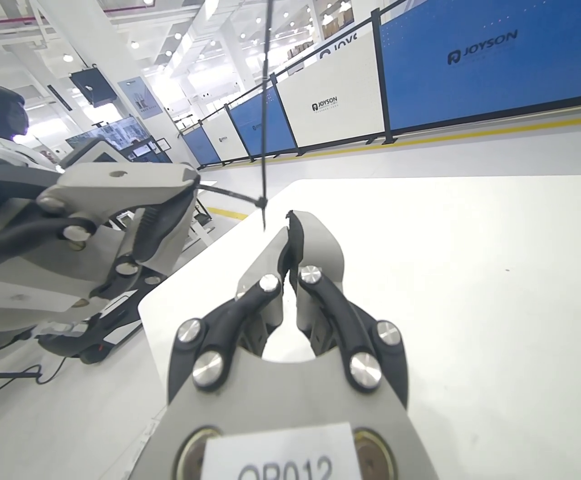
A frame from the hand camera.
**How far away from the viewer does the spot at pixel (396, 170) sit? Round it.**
180 cm

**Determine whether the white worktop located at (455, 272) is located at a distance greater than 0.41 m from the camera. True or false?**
False

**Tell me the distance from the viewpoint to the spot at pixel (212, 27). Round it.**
445 cm

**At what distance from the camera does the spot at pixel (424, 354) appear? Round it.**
21 cm

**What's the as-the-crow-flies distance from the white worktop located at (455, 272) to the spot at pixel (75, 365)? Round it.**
232 cm

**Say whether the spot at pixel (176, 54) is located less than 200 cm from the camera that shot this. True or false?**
False

